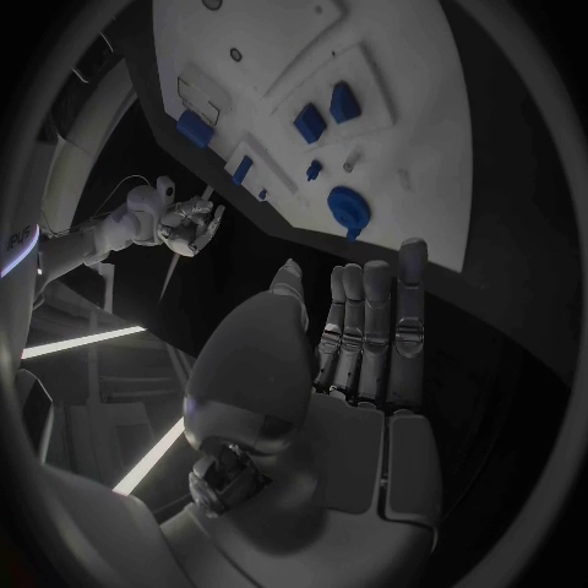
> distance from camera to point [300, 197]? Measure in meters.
approx. 0.270 m
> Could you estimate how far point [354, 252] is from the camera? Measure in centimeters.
approx. 33.8 cm
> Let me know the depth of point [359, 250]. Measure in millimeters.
approx. 312 mm
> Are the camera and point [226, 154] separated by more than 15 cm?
yes
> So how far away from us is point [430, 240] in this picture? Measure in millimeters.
approx. 148 mm
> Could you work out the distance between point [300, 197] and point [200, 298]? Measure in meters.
approx. 1.266 m
